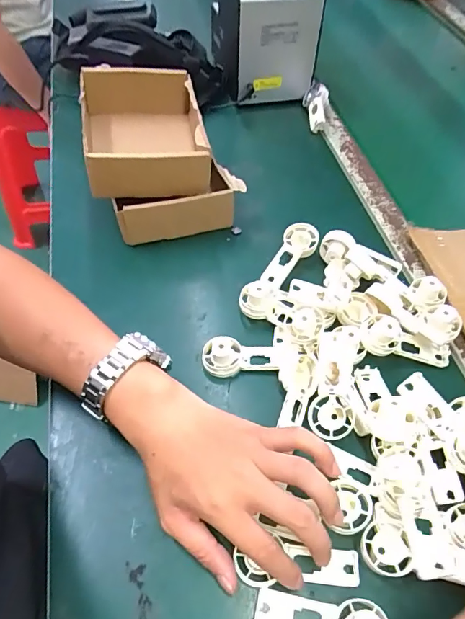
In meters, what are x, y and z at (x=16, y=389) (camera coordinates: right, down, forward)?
(-0.572, 0.217, 1.149)

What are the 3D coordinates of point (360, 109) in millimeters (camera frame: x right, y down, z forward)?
(245, -374, 870)

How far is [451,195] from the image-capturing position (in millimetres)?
923

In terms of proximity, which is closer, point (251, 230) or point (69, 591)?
point (69, 591)

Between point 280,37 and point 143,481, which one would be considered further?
point 280,37

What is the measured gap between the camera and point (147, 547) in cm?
31.9

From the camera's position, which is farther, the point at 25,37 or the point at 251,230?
the point at 25,37

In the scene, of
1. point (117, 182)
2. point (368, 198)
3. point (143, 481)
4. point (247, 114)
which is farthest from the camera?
point (247, 114)

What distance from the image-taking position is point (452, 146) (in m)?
0.878

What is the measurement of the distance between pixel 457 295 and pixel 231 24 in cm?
51.9

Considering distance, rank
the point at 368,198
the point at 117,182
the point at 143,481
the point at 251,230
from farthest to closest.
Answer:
the point at 368,198, the point at 251,230, the point at 117,182, the point at 143,481

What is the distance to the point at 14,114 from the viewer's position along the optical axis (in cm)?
125.6

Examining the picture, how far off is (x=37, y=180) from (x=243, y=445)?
5.485 ft

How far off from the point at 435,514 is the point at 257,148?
571 millimetres

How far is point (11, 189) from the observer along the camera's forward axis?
141.7 cm

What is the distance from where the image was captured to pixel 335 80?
0.819 metres

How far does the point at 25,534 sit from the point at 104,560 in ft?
0.470

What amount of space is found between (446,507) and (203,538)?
0.649 ft

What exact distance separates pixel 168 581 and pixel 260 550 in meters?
0.089

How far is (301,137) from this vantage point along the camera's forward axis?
711 millimetres

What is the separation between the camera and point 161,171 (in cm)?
48.6

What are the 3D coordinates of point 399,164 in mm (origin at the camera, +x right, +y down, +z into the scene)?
(354, -300, 950)

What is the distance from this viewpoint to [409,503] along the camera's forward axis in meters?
0.313
